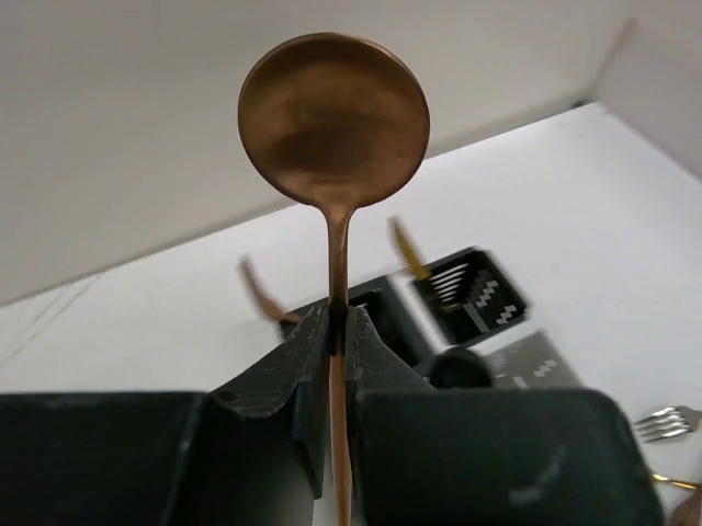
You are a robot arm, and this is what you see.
Prompt: which of the point at (581, 344) and the point at (350, 203) does the camera see from farther away
Response: the point at (581, 344)

Prompt: Depth to the point at (327, 344), please.
Response: roughly 12.4 cm

Prompt: Tell me the distance from the viewpoint to the point at (97, 347).
Response: roughly 46.8 cm

